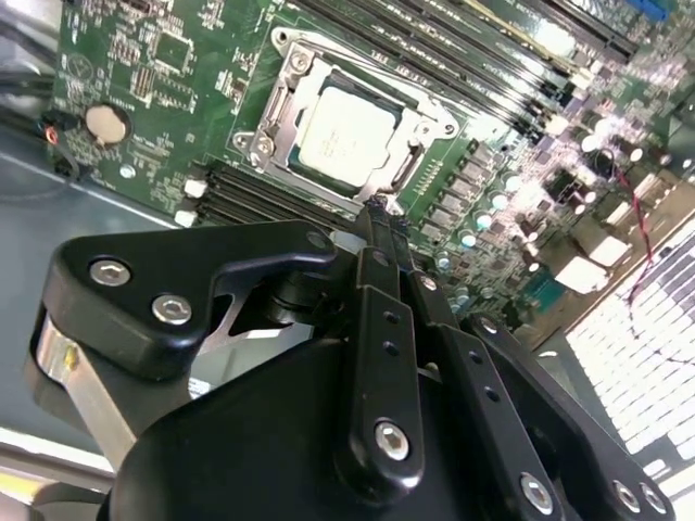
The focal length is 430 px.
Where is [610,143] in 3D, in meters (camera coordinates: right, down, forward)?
(0.138, -0.060, 0.223)

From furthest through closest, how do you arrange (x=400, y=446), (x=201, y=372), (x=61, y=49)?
(x=61, y=49) → (x=201, y=372) → (x=400, y=446)

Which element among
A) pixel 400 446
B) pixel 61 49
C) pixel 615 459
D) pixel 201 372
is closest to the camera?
pixel 400 446

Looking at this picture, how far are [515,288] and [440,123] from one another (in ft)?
0.397

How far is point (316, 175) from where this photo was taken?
0.771 feet

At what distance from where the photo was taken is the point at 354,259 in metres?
0.121

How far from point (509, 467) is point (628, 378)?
0.177m

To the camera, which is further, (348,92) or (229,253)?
(348,92)

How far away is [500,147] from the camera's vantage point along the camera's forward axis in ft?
0.743

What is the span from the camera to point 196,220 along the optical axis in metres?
0.241

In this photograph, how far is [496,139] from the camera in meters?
0.224

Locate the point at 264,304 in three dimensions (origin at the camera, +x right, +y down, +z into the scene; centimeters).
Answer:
(-2.0, 1.2, 10.8)

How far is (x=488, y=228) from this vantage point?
25.3cm

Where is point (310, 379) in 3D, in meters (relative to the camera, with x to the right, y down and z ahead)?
(-0.006, 0.021, 0.076)

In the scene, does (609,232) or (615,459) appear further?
(609,232)

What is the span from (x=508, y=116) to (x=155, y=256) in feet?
0.630

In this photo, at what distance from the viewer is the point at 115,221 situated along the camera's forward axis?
0.772 feet

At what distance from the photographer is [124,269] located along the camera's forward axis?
0.074m

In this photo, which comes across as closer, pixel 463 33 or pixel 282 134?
pixel 463 33

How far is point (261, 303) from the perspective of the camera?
0.108 metres

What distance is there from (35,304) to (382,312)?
159 mm

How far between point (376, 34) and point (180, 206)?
143mm

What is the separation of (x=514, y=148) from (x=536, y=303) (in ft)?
0.343
